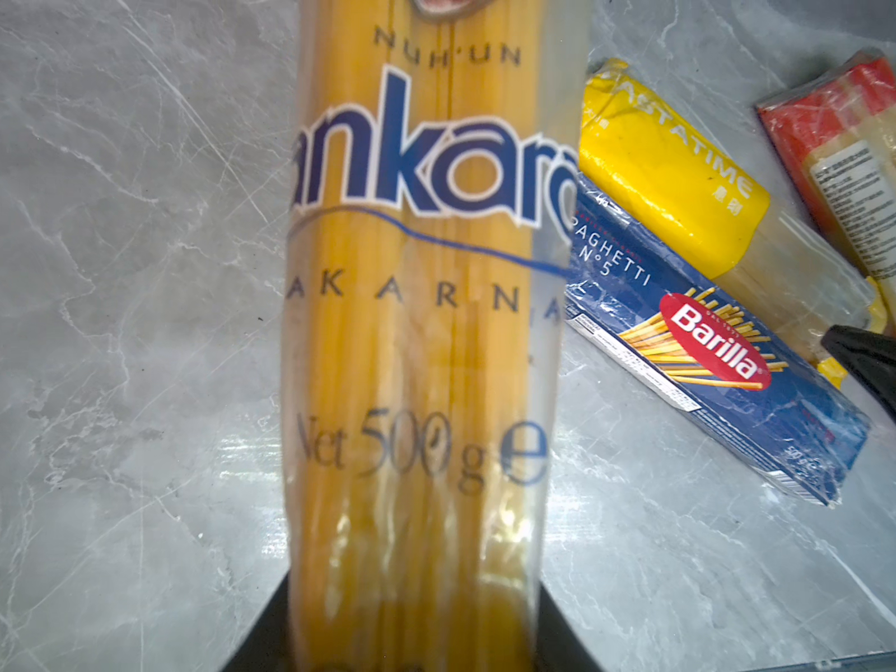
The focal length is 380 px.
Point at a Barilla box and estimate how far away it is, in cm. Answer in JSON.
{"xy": [648, 309], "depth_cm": 22.9}
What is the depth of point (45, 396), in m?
0.22
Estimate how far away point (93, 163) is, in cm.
23.0
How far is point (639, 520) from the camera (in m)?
0.27
